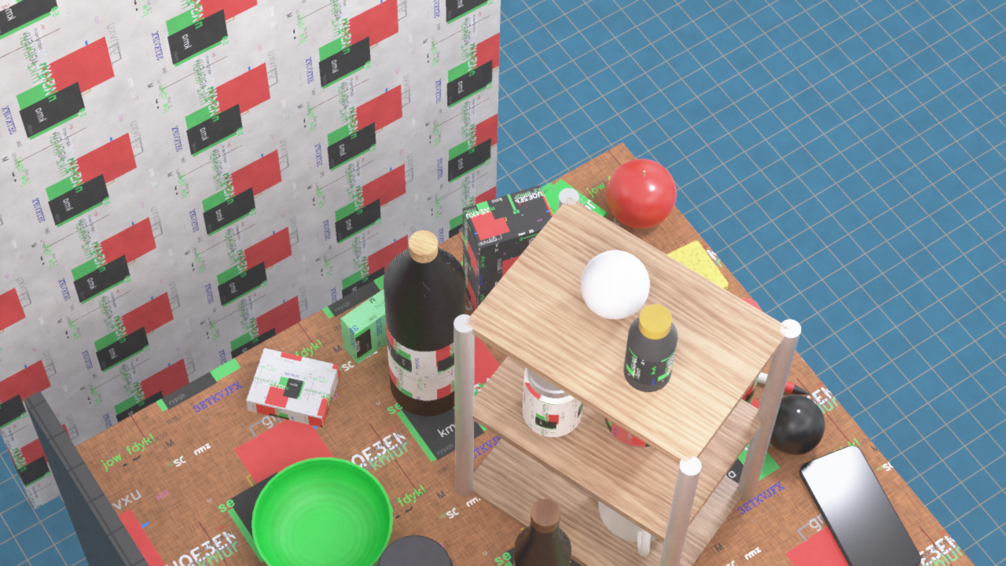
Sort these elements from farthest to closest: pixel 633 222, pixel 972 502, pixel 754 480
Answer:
pixel 972 502 > pixel 633 222 > pixel 754 480

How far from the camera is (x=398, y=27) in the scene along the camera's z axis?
2.685 metres

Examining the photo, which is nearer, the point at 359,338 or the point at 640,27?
the point at 359,338

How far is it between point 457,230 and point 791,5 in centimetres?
78.3

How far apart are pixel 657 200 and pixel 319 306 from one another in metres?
0.782

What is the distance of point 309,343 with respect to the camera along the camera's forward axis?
2.476 m

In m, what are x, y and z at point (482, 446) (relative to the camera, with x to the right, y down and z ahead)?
(-0.024, 0.186, 2.412)

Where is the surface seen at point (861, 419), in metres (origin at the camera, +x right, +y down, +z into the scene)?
(0.542, 0.206, 3.186)

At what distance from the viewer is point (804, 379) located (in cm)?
246.2

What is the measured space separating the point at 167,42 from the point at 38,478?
34.05 inches

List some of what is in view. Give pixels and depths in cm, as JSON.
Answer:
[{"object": "ball", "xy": [614, 284], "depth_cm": 200.7}]

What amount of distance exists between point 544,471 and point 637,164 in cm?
39.6

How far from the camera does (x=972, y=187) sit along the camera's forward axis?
133.89 inches

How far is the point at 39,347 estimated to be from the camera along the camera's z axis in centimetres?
276.6

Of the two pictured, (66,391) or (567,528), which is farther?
(66,391)

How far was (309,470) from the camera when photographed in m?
2.359

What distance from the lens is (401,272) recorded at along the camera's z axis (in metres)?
2.217

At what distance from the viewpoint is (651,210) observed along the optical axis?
250.8 centimetres
